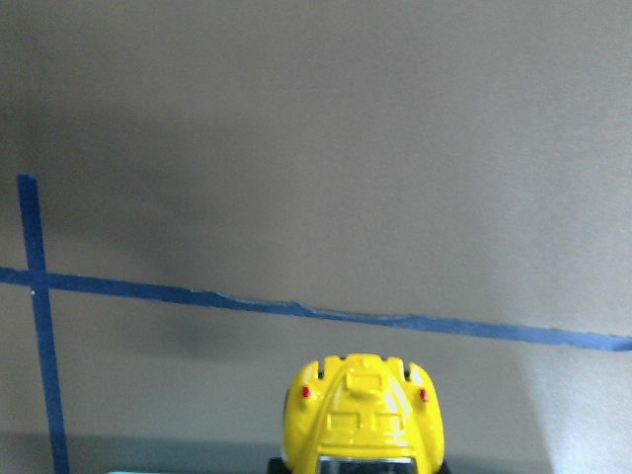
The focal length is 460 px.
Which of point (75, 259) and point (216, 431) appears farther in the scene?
point (216, 431)

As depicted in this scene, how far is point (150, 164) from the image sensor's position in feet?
0.740

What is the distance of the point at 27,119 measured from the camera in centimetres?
21.9

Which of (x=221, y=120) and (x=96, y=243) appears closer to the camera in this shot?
(x=221, y=120)

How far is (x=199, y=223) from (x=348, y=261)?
0.261 ft

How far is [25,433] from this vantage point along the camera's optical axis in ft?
0.938

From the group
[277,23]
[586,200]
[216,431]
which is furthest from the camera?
[216,431]

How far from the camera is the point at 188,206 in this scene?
0.764 feet

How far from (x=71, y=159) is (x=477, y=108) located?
198 millimetres

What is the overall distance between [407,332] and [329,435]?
126mm

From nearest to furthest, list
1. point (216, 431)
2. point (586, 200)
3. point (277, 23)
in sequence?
point (277, 23)
point (586, 200)
point (216, 431)

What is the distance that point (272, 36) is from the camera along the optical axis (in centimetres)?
20.4

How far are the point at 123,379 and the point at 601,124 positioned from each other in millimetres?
290

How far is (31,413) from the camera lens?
280 millimetres

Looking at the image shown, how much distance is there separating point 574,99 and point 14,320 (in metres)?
0.314

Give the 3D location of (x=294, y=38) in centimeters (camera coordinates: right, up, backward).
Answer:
(-1.0, 8.8, -20.4)

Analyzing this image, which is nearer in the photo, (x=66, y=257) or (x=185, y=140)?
(x=185, y=140)

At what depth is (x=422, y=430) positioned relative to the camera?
0.142 metres

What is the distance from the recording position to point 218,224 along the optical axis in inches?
9.29

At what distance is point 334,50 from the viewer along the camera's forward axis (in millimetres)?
206

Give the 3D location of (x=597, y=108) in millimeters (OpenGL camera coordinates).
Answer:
(131, 59, -213)

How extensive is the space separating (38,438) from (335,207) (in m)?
0.241

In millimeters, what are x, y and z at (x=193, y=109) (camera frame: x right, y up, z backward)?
(-59, 60, -216)
